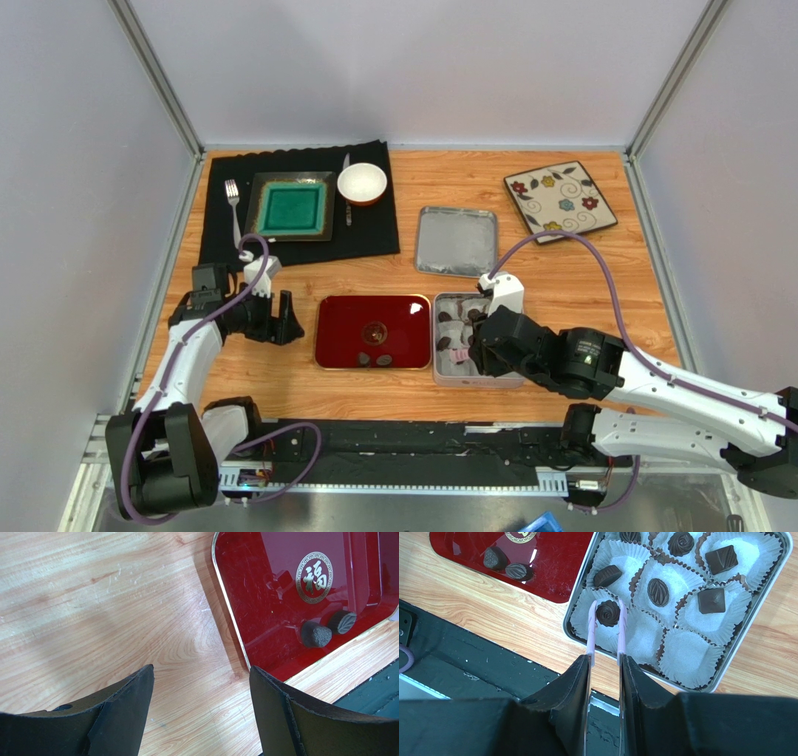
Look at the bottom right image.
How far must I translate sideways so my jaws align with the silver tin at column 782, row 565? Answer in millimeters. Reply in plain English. The left/right gap between the gripper fingers and the silver tin at column 782, row 565 measures 168 mm right.
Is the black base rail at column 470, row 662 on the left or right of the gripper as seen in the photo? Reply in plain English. Compared with the jaws, the black base rail at column 470, row 662 is off to the left.
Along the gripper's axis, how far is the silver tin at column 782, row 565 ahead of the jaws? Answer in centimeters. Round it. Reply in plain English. The approach-axis offset between the TCP and the silver tin at column 782, row 565 is 10 cm.
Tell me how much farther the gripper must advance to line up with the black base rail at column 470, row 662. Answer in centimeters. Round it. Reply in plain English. The along-axis distance from the fingertips to the black base rail at column 470, row 662 works out to 10 cm.
